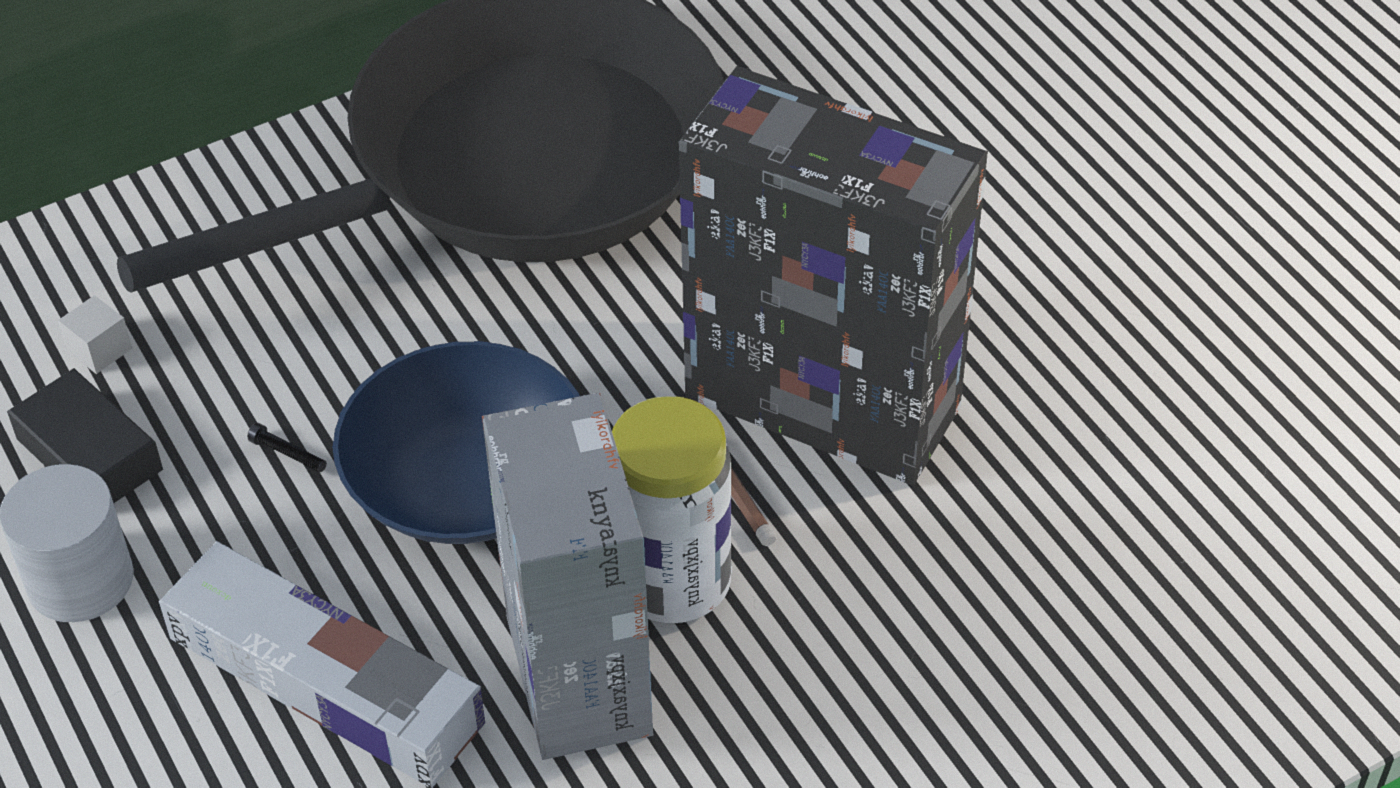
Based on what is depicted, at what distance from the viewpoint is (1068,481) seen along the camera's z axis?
1391 mm

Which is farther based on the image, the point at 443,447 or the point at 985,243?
the point at 985,243

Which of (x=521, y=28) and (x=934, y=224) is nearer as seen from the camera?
(x=934, y=224)

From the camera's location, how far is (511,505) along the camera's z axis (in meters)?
1.17

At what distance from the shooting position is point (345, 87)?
6.271 feet

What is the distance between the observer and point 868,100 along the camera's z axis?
1602mm

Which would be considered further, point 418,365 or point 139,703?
point 418,365

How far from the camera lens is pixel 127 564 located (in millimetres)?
1342

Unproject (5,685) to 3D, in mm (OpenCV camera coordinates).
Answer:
(-374, 157, 1308)

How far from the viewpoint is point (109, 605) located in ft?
4.39

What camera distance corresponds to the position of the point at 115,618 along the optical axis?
1.34 m

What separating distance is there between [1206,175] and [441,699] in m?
0.62

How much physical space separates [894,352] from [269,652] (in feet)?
1.21

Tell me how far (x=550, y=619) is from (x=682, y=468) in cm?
11.2

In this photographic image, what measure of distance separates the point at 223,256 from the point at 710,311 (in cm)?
29.9

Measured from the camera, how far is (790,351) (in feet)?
4.45

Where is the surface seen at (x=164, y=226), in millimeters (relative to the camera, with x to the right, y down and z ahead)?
(-338, -106, 1534)
